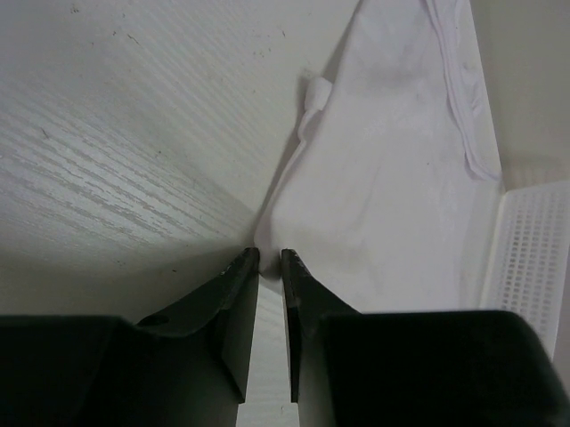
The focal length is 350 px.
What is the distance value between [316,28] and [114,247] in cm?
14.1

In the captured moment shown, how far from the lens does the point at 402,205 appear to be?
279 mm

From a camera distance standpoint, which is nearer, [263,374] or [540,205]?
[263,374]

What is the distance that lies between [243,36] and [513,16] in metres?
0.412

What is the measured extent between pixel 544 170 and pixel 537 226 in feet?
0.382

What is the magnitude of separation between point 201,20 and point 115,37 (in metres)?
0.034

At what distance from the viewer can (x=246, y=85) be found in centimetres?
14.1

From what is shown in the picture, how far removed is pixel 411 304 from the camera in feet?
1.064

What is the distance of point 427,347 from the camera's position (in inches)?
1.27

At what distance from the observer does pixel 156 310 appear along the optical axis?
120mm

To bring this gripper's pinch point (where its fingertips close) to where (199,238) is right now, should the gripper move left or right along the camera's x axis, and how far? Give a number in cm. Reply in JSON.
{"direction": "left", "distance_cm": 2.5}

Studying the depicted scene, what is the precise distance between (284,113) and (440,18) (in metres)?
0.223

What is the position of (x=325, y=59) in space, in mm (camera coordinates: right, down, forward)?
(25, -83, 180)

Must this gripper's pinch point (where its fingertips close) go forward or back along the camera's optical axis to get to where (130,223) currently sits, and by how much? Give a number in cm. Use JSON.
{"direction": "back", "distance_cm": 4.0}

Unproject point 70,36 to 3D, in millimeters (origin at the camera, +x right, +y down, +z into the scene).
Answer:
(-56, -49, 92)

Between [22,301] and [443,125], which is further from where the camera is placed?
[443,125]

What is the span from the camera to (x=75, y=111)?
0.095 meters

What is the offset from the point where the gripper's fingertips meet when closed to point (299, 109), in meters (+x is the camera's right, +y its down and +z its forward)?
(0.015, -0.069, 0.019)

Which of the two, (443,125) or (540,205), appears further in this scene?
(540,205)

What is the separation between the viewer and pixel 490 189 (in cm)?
56.1

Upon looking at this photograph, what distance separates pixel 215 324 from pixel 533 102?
59.7 cm

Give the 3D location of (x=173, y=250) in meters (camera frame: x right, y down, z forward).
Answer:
(-0.037, 0.011, 0.123)

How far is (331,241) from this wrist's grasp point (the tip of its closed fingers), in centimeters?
6.4

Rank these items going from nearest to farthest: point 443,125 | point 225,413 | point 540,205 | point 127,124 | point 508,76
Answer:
point 225,413 < point 127,124 < point 443,125 < point 508,76 < point 540,205

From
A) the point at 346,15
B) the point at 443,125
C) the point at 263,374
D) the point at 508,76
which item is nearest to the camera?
the point at 263,374

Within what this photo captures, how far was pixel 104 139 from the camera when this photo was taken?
101 millimetres

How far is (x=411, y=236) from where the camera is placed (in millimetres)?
306
